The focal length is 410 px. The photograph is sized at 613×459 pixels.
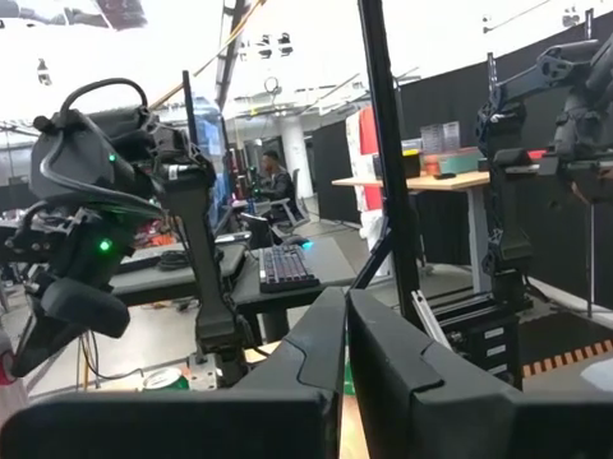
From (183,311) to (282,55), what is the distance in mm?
3089

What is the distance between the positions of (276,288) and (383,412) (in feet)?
3.319

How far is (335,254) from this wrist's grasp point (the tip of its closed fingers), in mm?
1249

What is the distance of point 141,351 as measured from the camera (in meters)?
3.013

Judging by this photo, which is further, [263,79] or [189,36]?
[263,79]

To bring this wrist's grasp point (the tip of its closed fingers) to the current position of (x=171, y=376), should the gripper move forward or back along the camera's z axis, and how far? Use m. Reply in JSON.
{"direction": "forward", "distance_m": 0.475}

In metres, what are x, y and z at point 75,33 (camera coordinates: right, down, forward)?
(-2.130, -1.810, 3.807)

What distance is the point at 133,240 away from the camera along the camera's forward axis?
1.314 ft

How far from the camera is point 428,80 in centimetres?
337.4

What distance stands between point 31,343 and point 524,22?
411.8 cm

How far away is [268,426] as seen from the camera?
0.035 m

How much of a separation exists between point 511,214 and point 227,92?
178.81 inches

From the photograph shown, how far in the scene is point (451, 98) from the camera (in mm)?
3177

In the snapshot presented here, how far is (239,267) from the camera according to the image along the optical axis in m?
1.343

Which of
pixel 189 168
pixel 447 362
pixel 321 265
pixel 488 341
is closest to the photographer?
pixel 447 362

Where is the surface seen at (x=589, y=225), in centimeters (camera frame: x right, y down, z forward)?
(170.6, -2.6, 247.0)

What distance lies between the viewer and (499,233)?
82.1 cm

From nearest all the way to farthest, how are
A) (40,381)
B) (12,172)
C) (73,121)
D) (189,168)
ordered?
(73,121) < (189,168) < (40,381) < (12,172)

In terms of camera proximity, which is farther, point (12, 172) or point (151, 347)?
point (12, 172)

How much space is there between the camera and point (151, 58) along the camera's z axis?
405.3 centimetres

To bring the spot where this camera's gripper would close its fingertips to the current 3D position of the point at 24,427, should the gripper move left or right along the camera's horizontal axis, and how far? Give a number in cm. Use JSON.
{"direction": "left", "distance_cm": 3.4}

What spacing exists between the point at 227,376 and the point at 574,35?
9.152 ft

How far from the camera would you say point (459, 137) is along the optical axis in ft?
9.589

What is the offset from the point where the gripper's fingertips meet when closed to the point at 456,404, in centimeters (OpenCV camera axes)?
(0.7, 0.0, -6.2)

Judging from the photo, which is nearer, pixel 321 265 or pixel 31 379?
pixel 321 265

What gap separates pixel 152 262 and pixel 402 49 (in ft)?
10.959

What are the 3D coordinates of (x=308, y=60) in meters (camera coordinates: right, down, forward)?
(0.022, -1.989, 4.875)
